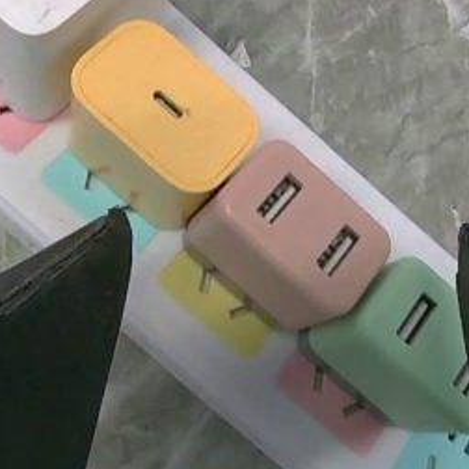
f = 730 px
<question>If the arms must not cross, with one working from the image's left and the other from its right, which object goes to the right arm, the pink charger or the teal plug?</question>
<answer>The teal plug</answer>
<question>To increase the gap between the pink charger and the teal plug by moving only the pink charger, do I sweep it left or right in the image?</question>
<answer>Left</answer>
